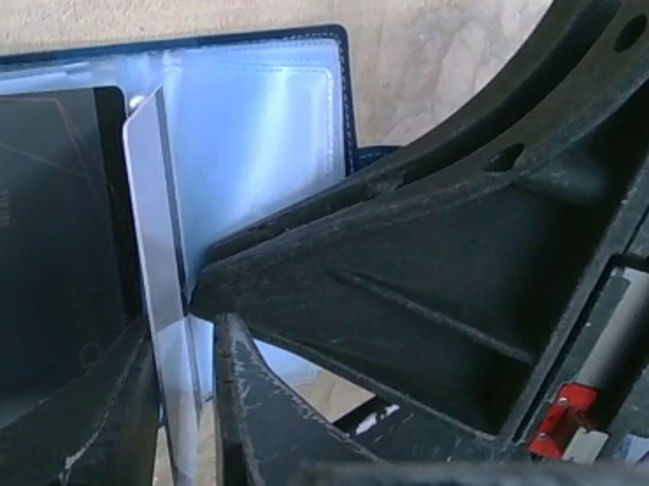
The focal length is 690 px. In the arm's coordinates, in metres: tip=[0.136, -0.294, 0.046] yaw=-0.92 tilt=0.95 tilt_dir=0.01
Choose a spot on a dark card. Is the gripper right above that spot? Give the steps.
Dark card: pixel (11, 181)
Spot straight below the gripper: (122, 306)
Gap right in the image ≈ -0.027 m
Gap up in the image ≈ 0.032 m
Image right, in the arm's axes = (cos(yaw), sin(yaw)) = (cos(-0.92), sin(-0.92)) = (0.606, -0.796)
Image up, in the arm's axes = (-sin(yaw), cos(yaw)) = (0.796, 0.606)
Move = gap right × image right + gap up × image up = -0.027 × (0.606, -0.796) + 0.032 × (0.796, 0.606) = (0.009, 0.041) m
Goal = tip + move = (0.136, -0.294) + (0.009, 0.041) = (0.145, -0.253) m
Length of the move = √(0.009² + 0.041²) = 0.042 m
Lined up (within 0.02 m)? 0.042 ≥ 0.02, so no
